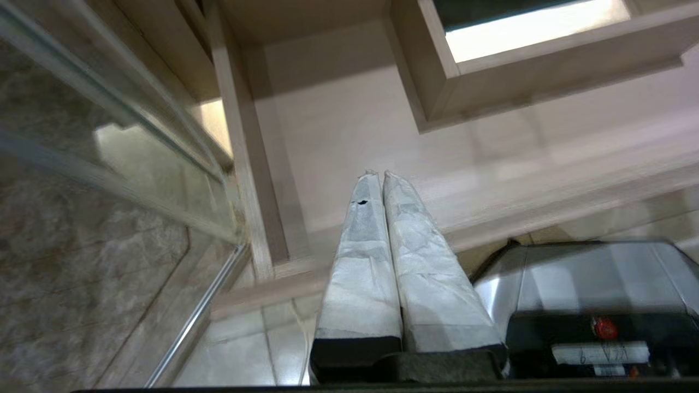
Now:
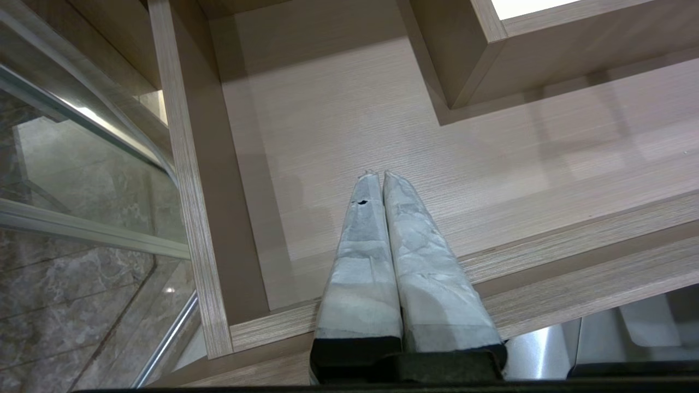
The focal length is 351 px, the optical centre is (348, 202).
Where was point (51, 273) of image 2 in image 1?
[103, 252]
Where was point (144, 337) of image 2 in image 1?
[182, 304]
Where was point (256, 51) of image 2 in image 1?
[280, 76]
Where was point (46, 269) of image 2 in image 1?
[99, 249]
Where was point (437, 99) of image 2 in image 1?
[417, 113]
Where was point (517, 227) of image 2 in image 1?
[475, 209]
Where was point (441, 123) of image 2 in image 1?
[420, 132]
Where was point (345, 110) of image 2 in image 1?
[348, 121]
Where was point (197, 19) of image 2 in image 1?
[238, 54]
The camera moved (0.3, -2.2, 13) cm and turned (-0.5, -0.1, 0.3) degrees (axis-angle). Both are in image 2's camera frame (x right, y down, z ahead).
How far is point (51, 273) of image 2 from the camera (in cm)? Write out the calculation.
Same point in image 1: (103, 252)
Lens distortion: small
With the camera's turn undone = (103, 252) rotated by (0.5, 0.1, -0.3) degrees = (104, 250)
Parallax in x = 104 − 51 = 53 px
Pixels from centre = 104 − 348 = -244 px
Depth = (focal length × move right − pixels from centre × move ahead) ÷ parallax = (351 × 0.3 − (-244) × 13) ÷ 53 = (105.3 − (-3172)) ÷ 53 = 3277.3 ÷ 53 = 61.8 cm
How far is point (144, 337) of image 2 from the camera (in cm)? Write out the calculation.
Same point in image 1: (182, 304)
Lens distortion: small
With the camera's turn undone = (182, 304) rotated by (0.5, 0.1, -0.3) degrees = (184, 301)
Parallax in x = 184 − 144 = 40 px
Pixels from centre = 184 − 348 = -164 px
Depth = (focal length × move right − pixels from centre × move ahead) ÷ parallax = (351 × 0.3 − (-164) × 13) ÷ 40 = (105.3 − (-2132)) ÷ 40 = 2237.3 ÷ 40 = 55.9 cm
